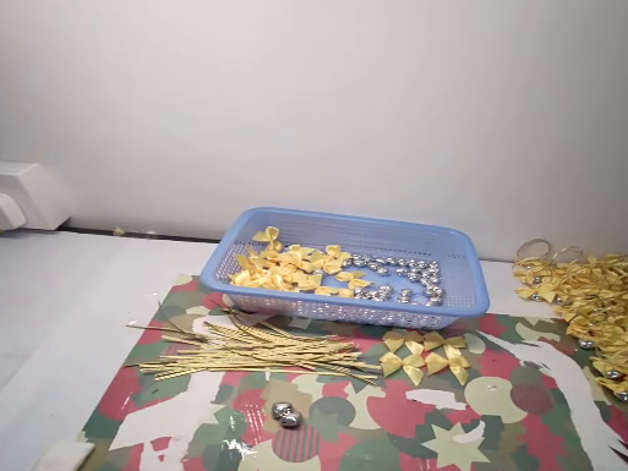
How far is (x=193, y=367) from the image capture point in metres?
0.32

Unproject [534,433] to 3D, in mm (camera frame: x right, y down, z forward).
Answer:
(180, 209, 263)

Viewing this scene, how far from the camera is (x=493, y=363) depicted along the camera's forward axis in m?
0.34

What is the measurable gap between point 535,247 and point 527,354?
0.726ft

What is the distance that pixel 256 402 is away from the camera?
28.7cm

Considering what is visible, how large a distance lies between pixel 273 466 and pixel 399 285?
28.1cm

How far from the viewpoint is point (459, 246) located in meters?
0.45

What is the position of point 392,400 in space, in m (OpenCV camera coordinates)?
(0.066, 0.181, 0.292)

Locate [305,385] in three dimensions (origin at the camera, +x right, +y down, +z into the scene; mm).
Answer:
(-8, 167, 306)

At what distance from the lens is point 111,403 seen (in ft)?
0.93

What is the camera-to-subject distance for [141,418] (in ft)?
0.89

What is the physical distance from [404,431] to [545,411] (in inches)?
5.21

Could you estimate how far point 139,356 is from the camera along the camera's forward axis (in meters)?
0.33

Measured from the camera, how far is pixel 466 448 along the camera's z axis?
0.817 ft

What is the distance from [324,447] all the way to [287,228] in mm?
331

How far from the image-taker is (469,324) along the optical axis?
1.287 ft

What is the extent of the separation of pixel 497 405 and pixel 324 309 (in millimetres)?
197
